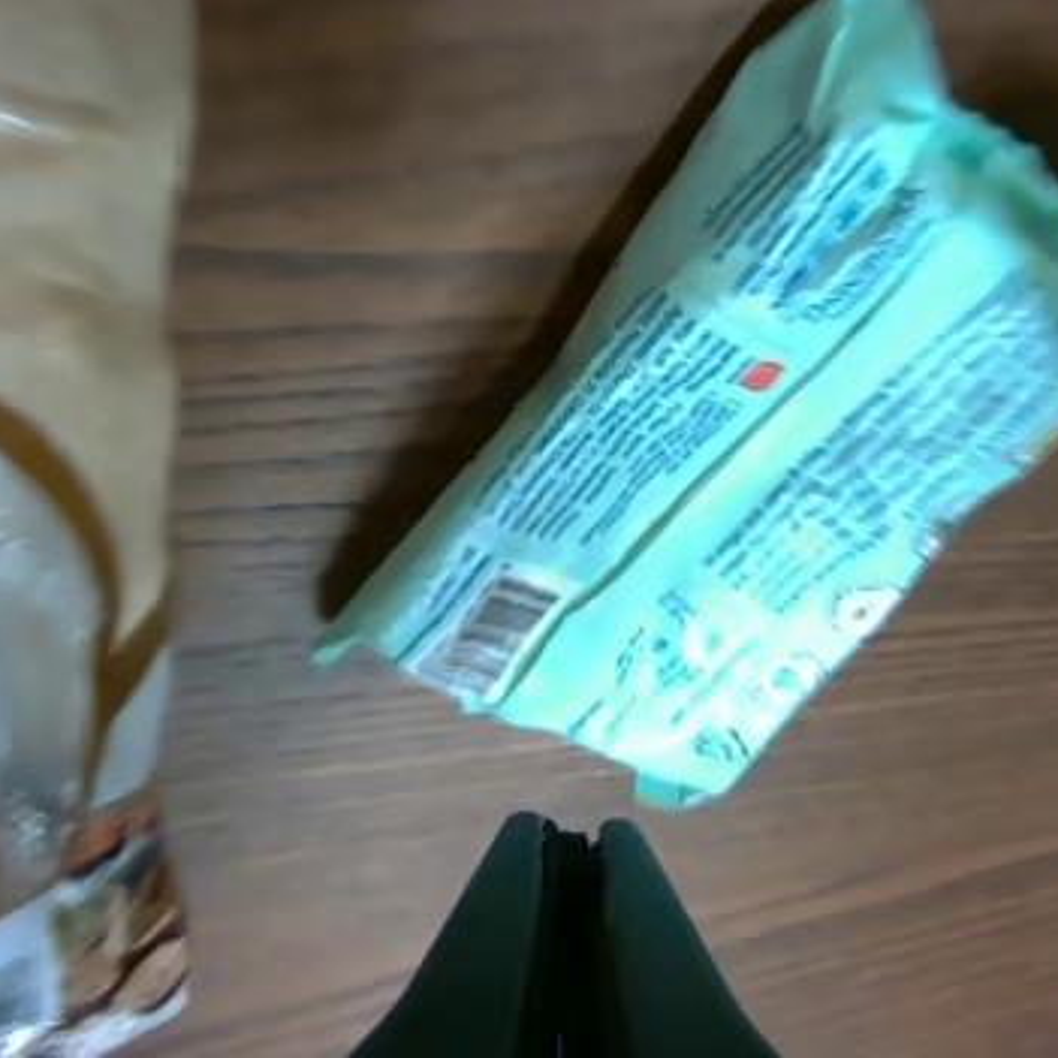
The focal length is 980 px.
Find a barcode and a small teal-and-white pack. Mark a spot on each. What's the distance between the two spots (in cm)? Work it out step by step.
Barcode: pixel (468, 667), depth ≈ 15.8 cm
Small teal-and-white pack: pixel (872, 318), depth ≈ 12.6 cm
Gap in the image plane ≈ 7.4 cm
Depth gap = 15.8 − 12.6 = 3.2 cm
Distance = √(gap in the image plane² + depth gap²) = √(7.4² + 3.2²) = 8.1 cm
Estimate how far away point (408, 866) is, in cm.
20.5
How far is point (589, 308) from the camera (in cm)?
13.6
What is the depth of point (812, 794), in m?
0.22
